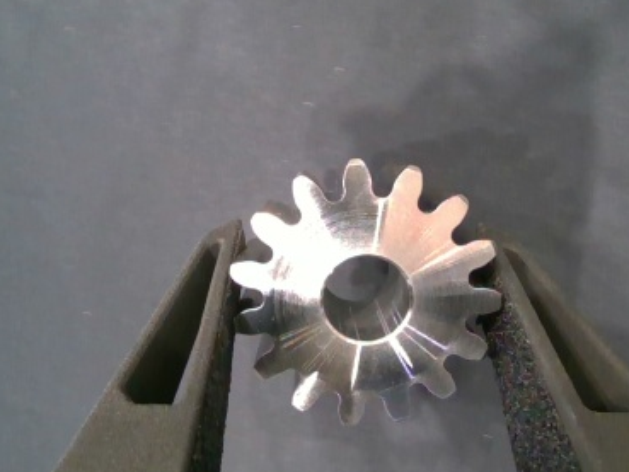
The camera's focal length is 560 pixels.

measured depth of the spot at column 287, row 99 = 6.1 inches
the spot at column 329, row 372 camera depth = 4.0 inches
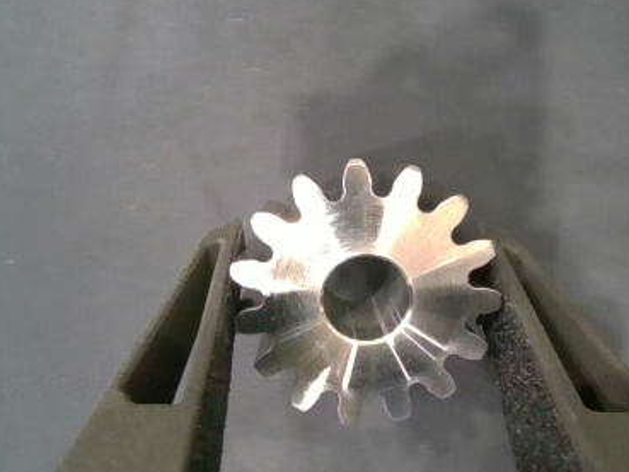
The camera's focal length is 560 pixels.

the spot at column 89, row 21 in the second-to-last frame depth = 6.4 inches
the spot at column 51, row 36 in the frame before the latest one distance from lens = 6.6 inches
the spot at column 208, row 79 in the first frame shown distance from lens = 6.2 inches
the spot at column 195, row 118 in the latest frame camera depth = 5.9 inches
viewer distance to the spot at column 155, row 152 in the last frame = 6.1 inches
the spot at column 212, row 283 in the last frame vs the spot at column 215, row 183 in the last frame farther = the spot at column 215, row 183 in the last frame
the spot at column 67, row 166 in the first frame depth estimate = 6.8 inches
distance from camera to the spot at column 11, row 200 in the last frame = 6.4 inches
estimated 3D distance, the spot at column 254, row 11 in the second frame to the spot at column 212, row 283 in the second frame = 3.1 inches
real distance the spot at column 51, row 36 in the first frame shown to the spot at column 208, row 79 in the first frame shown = 2.0 inches
